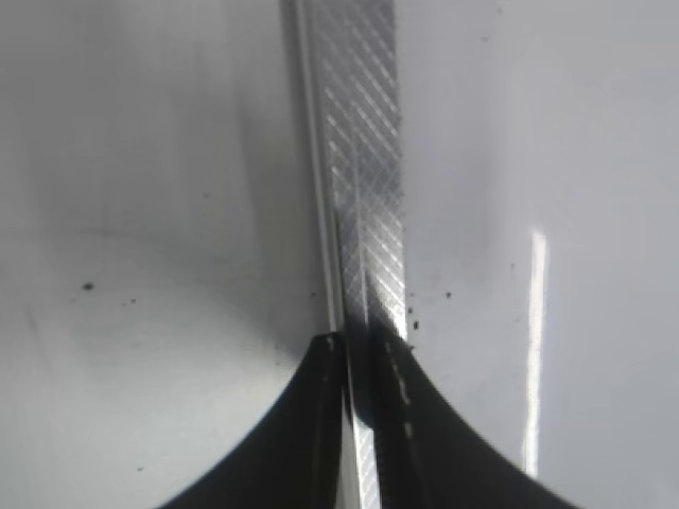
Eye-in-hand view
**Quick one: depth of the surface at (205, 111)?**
3.9 inches

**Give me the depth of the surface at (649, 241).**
5.2 inches

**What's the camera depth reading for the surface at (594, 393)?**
5.7 inches

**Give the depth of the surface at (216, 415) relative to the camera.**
4.8 inches

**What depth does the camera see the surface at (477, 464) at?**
2.8 inches

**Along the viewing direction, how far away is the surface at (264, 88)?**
4.0 inches

